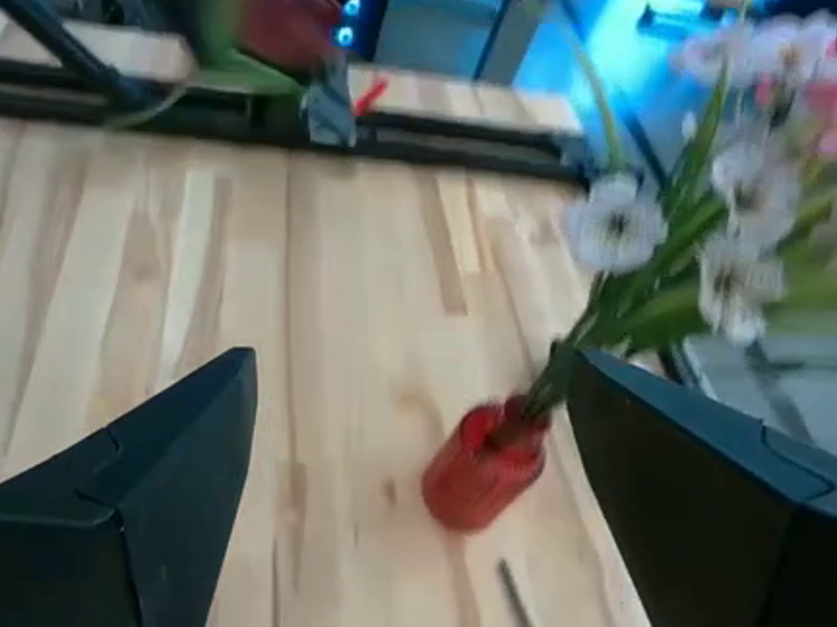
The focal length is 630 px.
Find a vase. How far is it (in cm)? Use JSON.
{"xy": [477, 475], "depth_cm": 39.1}
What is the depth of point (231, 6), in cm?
31.4
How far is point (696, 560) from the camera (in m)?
0.074
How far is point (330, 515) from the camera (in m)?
0.431
